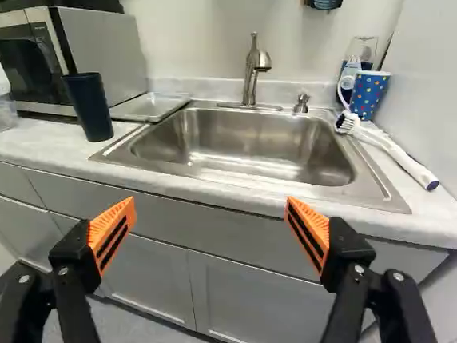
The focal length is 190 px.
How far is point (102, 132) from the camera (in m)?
0.520
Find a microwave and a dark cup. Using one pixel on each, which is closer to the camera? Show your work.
Microwave: pixel (42, 43), depth ≈ 52.6 cm
Dark cup: pixel (85, 87), depth ≈ 44.9 cm
Comparison: 44.9 < 52.6
Answer: dark cup
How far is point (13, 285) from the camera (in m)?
0.095
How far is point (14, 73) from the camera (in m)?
0.617
